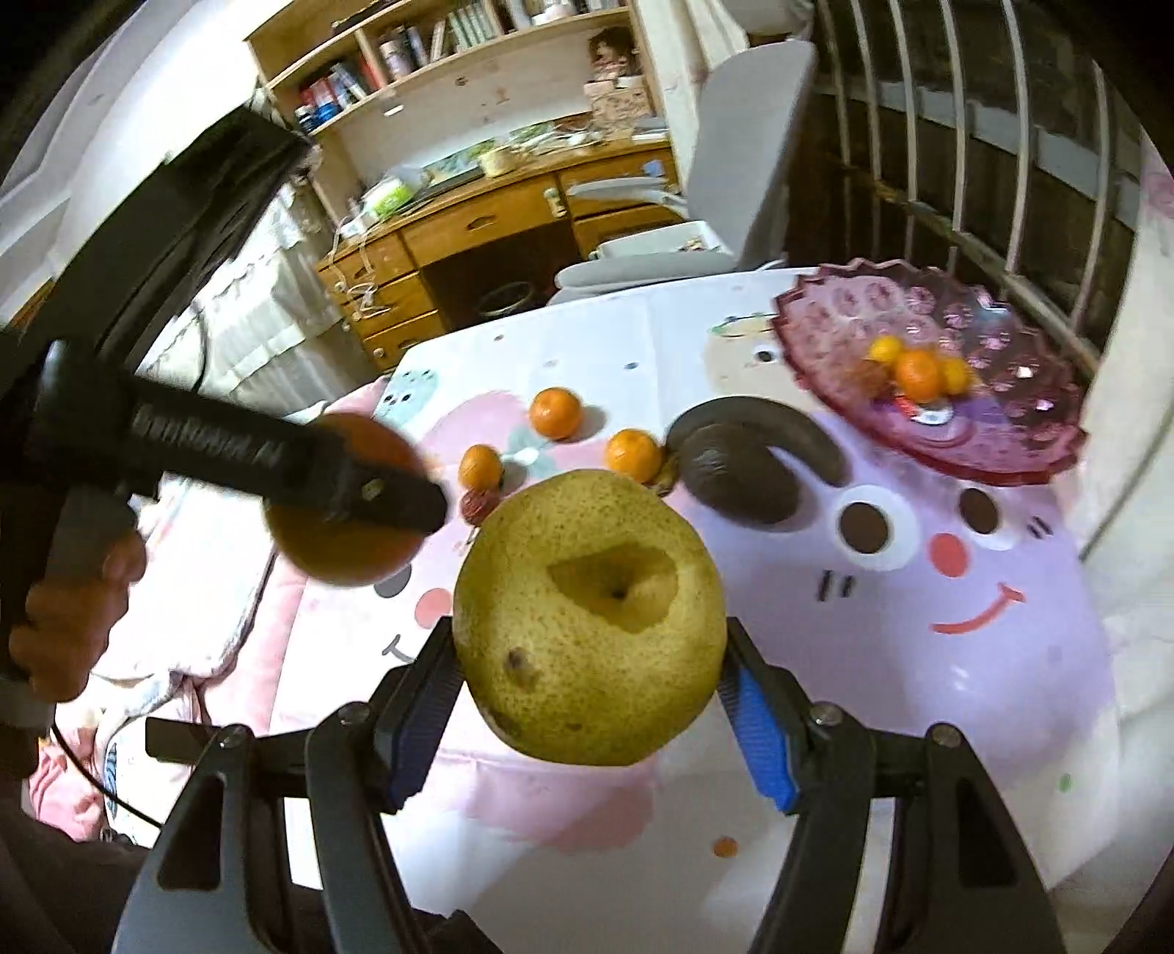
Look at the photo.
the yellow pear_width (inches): 2.5
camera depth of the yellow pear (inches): 3.5
